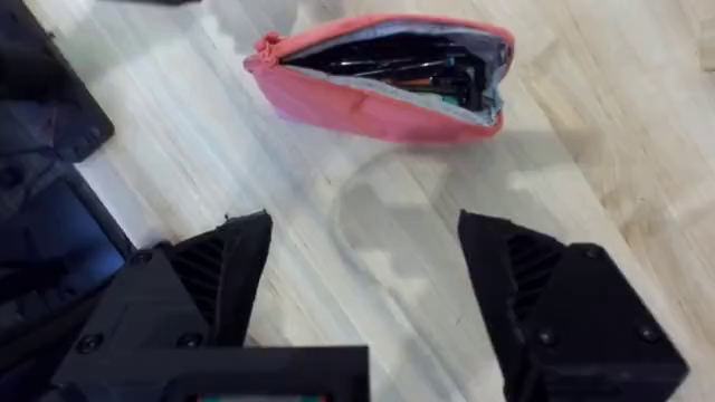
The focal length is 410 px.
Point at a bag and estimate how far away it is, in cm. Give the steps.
Location: (355, 101)
Edges: (245, 68), (499, 83)
Span in the image = sqrt((499 - 245)**2 + (83 - 68)**2) = 254 px
Actual span ~ 21.7 cm
Distance from the camera = focal length * actual span / span in the image = 410 * 21.7 / 254 = 35.0 cm
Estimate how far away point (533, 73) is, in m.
0.381
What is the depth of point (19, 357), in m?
0.293
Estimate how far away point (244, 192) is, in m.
0.445
